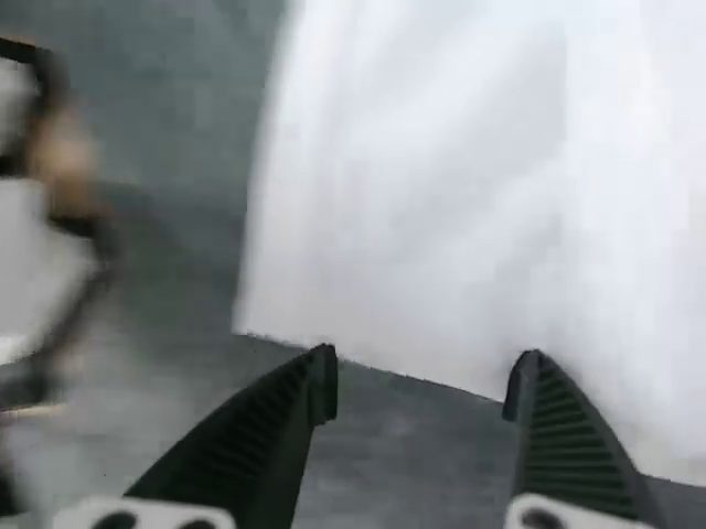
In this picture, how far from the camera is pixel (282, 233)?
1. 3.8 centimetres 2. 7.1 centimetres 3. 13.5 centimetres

3

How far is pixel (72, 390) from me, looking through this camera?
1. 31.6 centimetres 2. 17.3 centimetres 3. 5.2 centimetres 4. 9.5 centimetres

2

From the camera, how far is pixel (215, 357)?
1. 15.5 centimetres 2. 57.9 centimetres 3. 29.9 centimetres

1

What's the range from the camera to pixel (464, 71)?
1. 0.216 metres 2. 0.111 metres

2

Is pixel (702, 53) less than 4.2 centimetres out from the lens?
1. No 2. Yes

1

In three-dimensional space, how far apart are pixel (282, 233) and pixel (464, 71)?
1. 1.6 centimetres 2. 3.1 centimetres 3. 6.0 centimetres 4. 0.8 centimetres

3

